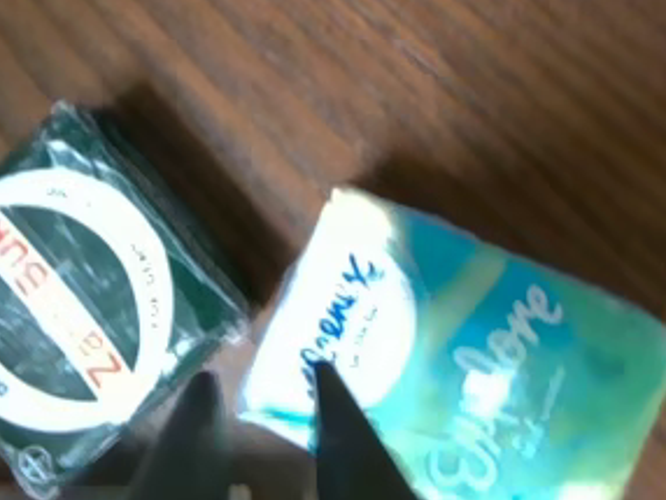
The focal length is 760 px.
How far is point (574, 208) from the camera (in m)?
0.170
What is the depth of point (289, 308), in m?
0.152
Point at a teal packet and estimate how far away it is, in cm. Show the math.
Pixel: (508, 370)
Endpoints: (284, 285), (634, 460)
Apparent size = √((634 - 284)² + (460 - 285)²) = 391 px
True size ≈ 7.2 cm
Depth = focal length · true size / apparent size = 760 · 7.2 / 391 = 14.0 cm
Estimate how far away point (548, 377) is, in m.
0.139
